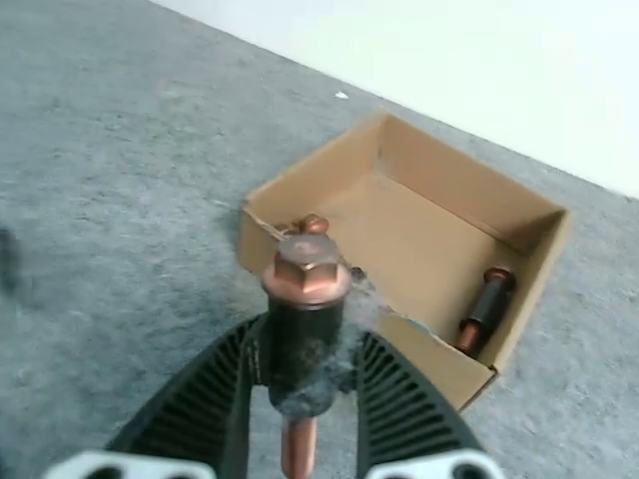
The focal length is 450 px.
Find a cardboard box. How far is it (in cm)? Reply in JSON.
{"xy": [420, 215], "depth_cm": 34.0}
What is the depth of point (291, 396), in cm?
10.8
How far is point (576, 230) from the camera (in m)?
0.371
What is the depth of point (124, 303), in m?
0.239
